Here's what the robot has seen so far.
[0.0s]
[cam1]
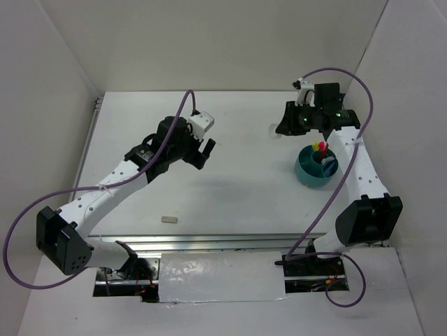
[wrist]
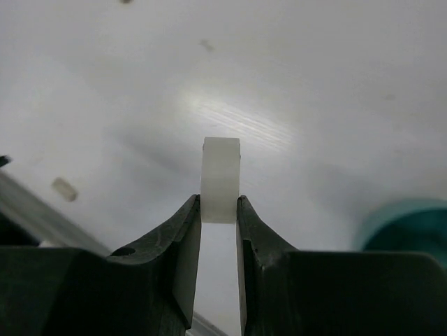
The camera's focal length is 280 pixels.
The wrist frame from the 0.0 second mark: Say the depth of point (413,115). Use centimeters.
31.8 centimeters

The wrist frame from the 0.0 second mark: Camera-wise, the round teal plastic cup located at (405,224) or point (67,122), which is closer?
The round teal plastic cup located at (405,224)

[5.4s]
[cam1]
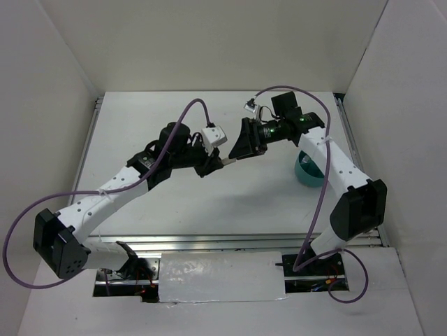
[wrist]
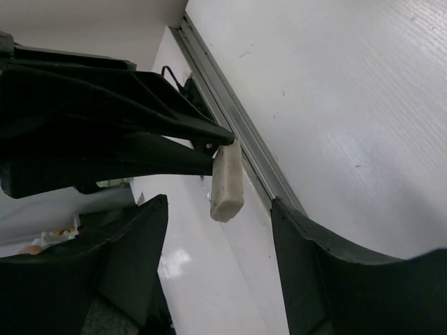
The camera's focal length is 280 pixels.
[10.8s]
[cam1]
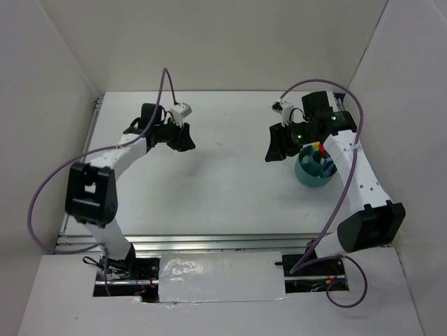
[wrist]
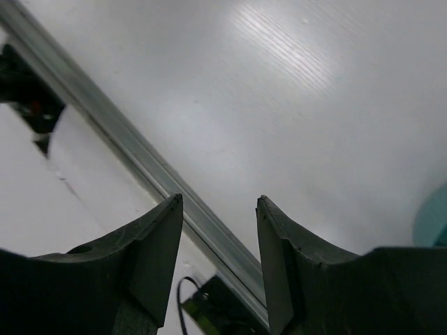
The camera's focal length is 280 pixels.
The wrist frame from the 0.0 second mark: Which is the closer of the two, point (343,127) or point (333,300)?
Point (333,300)

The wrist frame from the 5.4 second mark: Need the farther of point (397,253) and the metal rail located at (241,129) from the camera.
The metal rail located at (241,129)

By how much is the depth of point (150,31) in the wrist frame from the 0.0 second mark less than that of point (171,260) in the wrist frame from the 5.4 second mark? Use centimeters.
37.8 centimeters

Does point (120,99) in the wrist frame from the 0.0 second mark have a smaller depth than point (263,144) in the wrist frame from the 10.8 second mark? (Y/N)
N

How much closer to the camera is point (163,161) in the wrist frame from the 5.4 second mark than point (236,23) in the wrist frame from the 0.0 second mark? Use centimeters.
22.0 centimeters

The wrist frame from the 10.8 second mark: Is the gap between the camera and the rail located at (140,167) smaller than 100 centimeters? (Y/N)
Y

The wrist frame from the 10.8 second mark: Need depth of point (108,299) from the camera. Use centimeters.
6.1 centimeters

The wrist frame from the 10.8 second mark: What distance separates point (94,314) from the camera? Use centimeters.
6.0 centimeters

